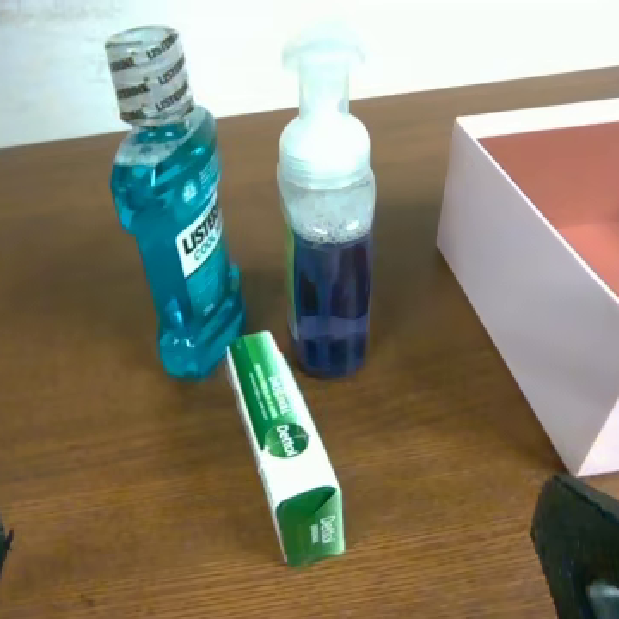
Operator: Suppose the lens faces north horizontally: is the teal mouthwash bottle at (164, 181) more to the east or west of the image centre?
Robot: west
Operator: If a robot asked for the item further right, in the camera's view, chose wrongly, which did it take, the toothpaste at (291, 454) or the teal mouthwash bottle at (164, 181)?
Robot: the teal mouthwash bottle
